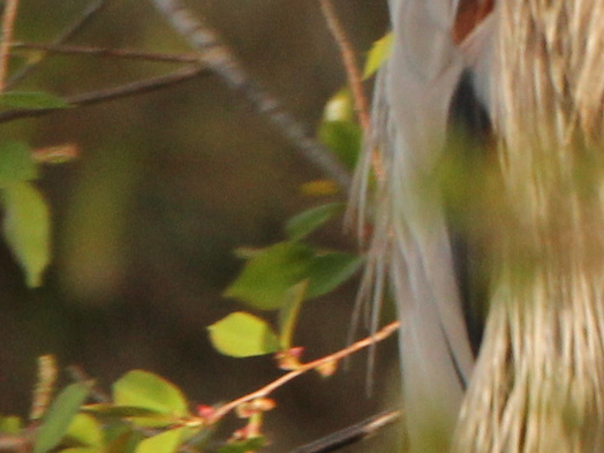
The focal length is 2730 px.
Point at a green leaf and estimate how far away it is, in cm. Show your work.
Location: (27, 228)
Opposite edges: (17, 183), (37, 285)
Size in pixels = sqrt((37 - 17)^2 + (285 - 183)^2) = 104 px
Actual size: about 4.0 cm
Distance = focal length * actual size / size in pixels = 2730 * 4.0 / 104 = 105.0 cm
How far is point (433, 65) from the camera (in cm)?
108.4
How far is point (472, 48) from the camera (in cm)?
106.5
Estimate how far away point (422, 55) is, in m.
1.085
